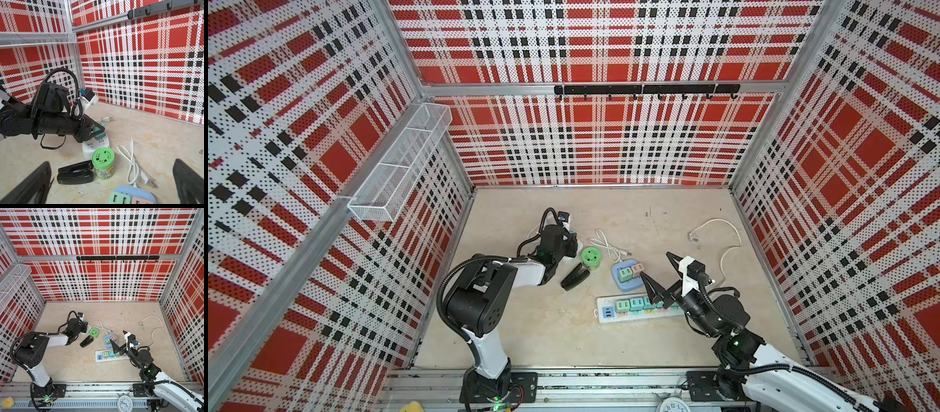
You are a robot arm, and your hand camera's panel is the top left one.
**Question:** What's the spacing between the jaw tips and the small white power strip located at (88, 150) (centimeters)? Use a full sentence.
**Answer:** From the fingertips, the distance to the small white power strip located at (88, 150) comes to 34.8 centimeters.

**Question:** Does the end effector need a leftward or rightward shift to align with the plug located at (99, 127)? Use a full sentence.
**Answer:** Horizontally, the plug located at (99, 127) is offset from the gripper to the left.

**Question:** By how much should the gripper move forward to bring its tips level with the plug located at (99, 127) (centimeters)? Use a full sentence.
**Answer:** The remaining forward travel before the fingers are even with the plug located at (99, 127) is 27.1 centimeters.

